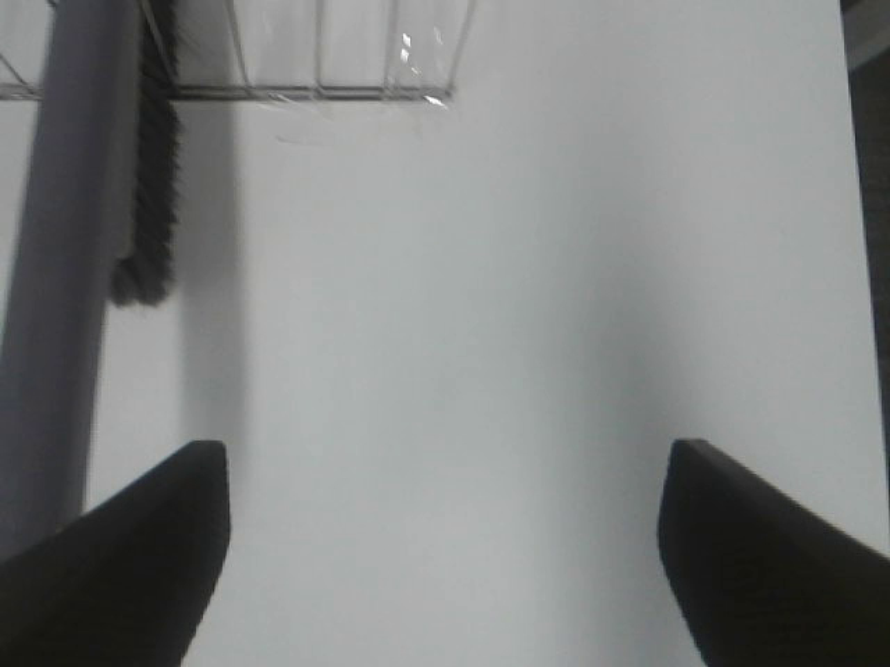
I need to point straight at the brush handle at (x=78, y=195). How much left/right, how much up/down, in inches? Adjust 4.8 inches left and 0.9 inches up.
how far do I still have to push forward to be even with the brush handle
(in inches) Close to 5.5 inches.
